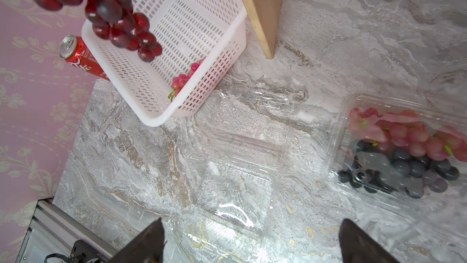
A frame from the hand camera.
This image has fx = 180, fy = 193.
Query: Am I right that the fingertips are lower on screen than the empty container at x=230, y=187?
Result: yes
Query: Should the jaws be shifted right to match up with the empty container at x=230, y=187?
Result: no
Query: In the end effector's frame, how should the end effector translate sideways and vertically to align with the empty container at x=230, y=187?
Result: 0.036 m left and 0.159 m down
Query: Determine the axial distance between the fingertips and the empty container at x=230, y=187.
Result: ~0.195 m
